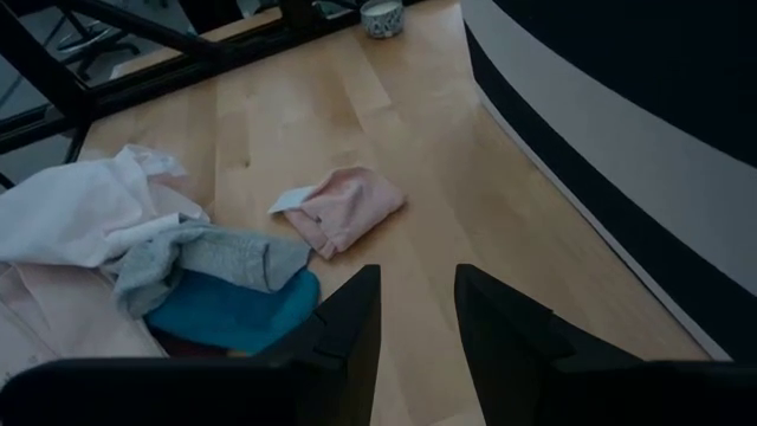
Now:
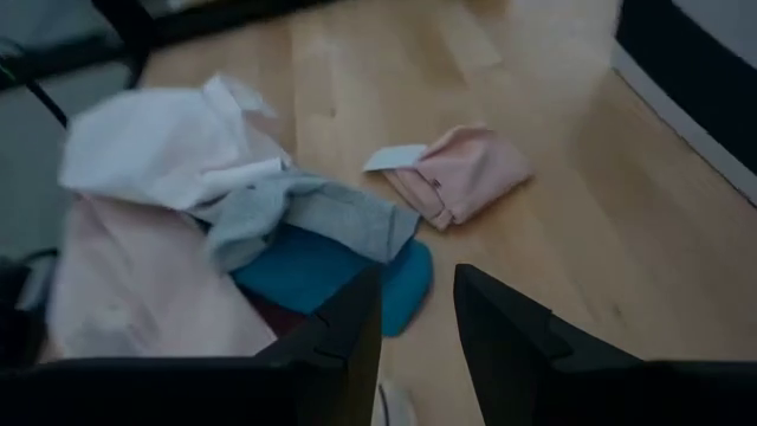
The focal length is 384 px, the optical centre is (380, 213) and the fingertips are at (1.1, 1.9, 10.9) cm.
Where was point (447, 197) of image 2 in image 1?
[328, 230]
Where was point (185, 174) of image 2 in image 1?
[92, 236]
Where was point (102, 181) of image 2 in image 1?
[19, 249]
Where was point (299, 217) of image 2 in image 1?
[190, 261]
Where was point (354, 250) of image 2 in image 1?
[238, 285]
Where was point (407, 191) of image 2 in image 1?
[300, 228]
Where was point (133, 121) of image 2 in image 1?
[45, 195]
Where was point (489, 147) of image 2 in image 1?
[363, 184]
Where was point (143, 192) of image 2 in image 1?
[57, 255]
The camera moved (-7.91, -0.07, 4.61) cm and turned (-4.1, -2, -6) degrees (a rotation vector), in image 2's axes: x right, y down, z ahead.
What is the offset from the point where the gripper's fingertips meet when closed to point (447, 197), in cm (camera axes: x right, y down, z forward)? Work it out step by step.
Match in image 1: (328, 230)
Lens distortion: small
Without the rotation = (328, 230) rotated by (4.1, 2, 6) degrees = (342, 198)
Parallax in x = 342 − 447 = -105 px
Pixels from centre = 342 − 380 = -38 px
Depth = (focal length × move right − pixels from centre × move ahead) ÷ parallax = (384 × (-7.91) − (-38) × 4.61) ÷ (-105) = (-3037.44 − (-175.18)) ÷ (-105) = -2862.26 ÷ (-105) = 27.3 cm
Right of the camera = (x − centre x) × depth ÷ focal length = (447 − 380) × 27.3 ÷ 384 = 4.8 cm
Down from the camera = (y − centre y) × depth ÷ focal length = (197 − 213) × 27.3 ÷ 384 = -1.1 cm
From the fingertips = (right, down, depth) − fingertips = (4.8, -1.1, 27.3) − (1.1, 1.9, 10.9) = (3.7, -3.0, 16.4) cm
Would the fingertips close on that exact spot? no
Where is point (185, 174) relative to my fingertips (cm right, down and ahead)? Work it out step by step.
Match in image 1: (92, 236)
Lens distortion: small
Without the rotation = (92, 236) rotated by (4.1, 2, 6) degrees = (113, 180)
Parallax in x = 113 − 185 = -72 px
Pixels from centre = 113 − 380 = -267 px
Depth = (focal length × move right − pixels from centre × move ahead) ÷ parallax = (384 × (-7.91) − (-267) × 4.61) ÷ (-72) = (-3037.44 − (-1230.87)) ÷ (-72) = -1806.57 ÷ (-72) = 25.1 cm
Right of the camera ≈ -12.9 cm
Down from the camera ≈ -2.6 cm
From the fingertips = (right, down, depth) − fingertips = (-12.9, -2.6, 25.1) − (1.1, 1.9, 10.9) = (-14.0, -4.5, 14.2) cm
Would the fingertips close on that exact spot? no
